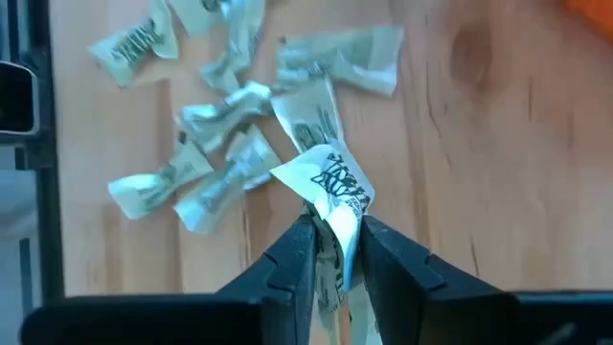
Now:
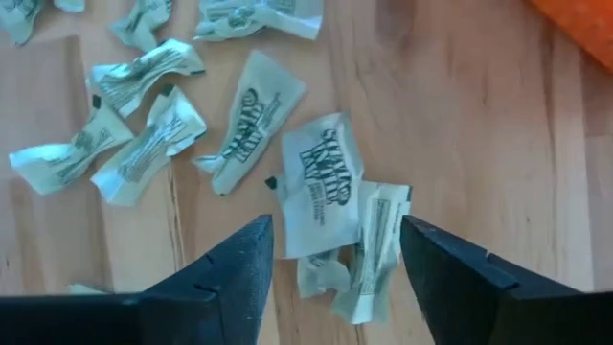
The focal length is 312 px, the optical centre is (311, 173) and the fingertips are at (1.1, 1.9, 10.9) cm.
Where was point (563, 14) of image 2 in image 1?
out of view
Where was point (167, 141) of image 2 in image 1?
[244, 176]
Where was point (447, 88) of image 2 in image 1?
[528, 131]
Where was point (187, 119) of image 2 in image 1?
[263, 156]
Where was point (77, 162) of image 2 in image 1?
[161, 191]
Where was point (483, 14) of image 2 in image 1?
[567, 57]
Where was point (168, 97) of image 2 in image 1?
[246, 135]
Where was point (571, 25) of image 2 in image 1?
out of view
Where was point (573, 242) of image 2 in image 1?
out of view
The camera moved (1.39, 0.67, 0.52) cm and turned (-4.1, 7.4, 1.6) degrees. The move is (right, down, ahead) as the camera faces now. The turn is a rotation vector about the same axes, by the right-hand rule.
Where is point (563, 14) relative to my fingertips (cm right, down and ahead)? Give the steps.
In image 1: out of view, so can't triangulate
Estimated depth ≈ 11.2 cm
Right of the camera ≈ 9.2 cm
Down from the camera ≈ -5.8 cm
From the fingertips = (right, down, depth) - fingertips = (9.2, -5.8, 11.2) - (1.1, 1.9, 10.9) = (8.1, -7.7, 0.3) cm
Is that point where the fingertips would close? no
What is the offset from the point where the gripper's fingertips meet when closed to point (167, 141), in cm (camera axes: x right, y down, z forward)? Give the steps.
In image 1: (244, 176)
Lens distortion: small
Corrected for the turn = (244, 176) rotated by (4.1, -7.4, -1.6) degrees = (200, 156)
Parallax in x = 200 - 167 = 33 px
Pixels from centre = 200 - 311 = -111 px
Depth = (focal length · move right - pixels from centre · move ahead) / parallax = (312 · 1.39 - (-111) · 0.52) / 33 = (433.68 - (-57.72)) / 33 = 491.4 / 33 = 14.9 cm
Right of the camera = (x - centre x) · depth / focal length = (167 - 311) · 14.9 / 312 = -6.9 cm
Down from the camera = (y - centre y) · depth / focal length = (141 - 173) · 14.9 / 312 = -1.5 cm
From the fingertips = (right, down, depth) - fingertips = (-6.9, -1.5, 14.9) - (1.1, 1.9, 10.9) = (-8.0, -3.4, 4.0) cm
Is that point where the fingertips would close? no
